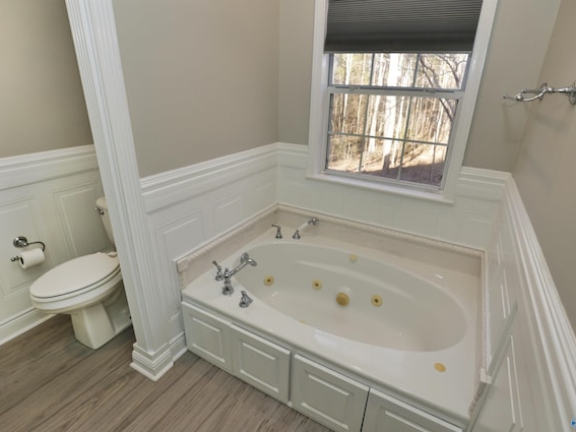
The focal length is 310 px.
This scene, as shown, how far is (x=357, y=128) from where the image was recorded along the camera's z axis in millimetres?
2079

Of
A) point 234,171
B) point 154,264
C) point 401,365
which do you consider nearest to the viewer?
point 401,365

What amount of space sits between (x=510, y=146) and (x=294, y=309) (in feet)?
5.21

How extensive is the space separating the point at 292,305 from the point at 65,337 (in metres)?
1.43

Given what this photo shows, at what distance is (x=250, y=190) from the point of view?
2117 millimetres

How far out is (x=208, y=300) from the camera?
5.44 ft

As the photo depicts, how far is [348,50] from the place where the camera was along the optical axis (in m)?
1.83

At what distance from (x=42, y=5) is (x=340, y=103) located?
69.9 inches

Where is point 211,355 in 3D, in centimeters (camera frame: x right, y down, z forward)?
(-43, 79, 175)

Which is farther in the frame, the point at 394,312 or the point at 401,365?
the point at 394,312

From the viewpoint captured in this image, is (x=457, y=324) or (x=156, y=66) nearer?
(x=156, y=66)

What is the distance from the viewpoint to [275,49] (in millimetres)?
1997

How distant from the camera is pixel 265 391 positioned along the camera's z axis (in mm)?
1612

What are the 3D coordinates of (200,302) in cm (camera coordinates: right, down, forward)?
(-47, 47, 167)

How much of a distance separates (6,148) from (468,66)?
2524 millimetres

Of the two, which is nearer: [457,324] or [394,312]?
[457,324]

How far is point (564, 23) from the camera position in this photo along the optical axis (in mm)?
1185

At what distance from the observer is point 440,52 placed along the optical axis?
5.33 ft

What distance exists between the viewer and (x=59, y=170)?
1.92 m

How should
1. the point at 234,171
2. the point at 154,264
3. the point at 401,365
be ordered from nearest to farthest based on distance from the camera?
1. the point at 401,365
2. the point at 154,264
3. the point at 234,171

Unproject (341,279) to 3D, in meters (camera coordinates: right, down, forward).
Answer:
(0.37, 0.44, 2.16)

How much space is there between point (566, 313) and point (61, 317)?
2.59 meters

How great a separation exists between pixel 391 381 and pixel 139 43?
1668mm
